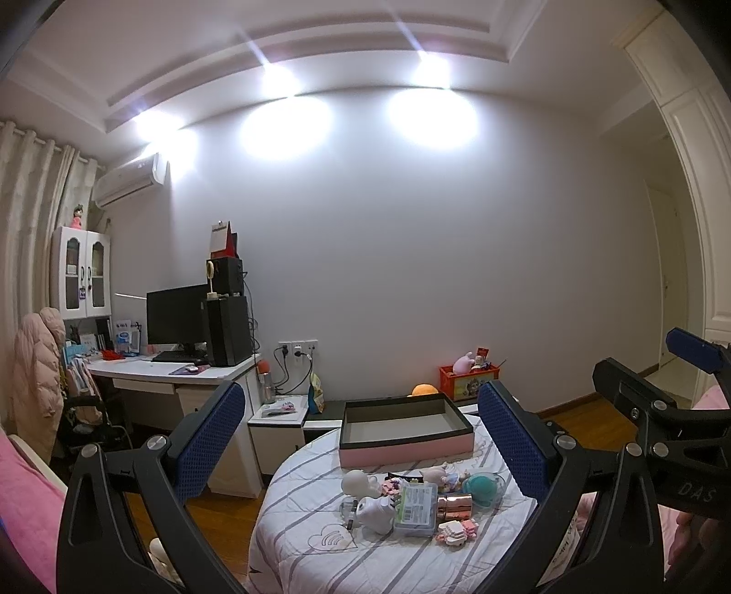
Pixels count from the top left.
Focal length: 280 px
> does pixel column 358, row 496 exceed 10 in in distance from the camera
yes
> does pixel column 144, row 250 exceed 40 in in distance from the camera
yes
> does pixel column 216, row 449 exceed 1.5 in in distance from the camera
yes
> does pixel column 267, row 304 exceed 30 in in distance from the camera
yes
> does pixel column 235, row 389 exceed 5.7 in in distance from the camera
no
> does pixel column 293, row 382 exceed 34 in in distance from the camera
yes
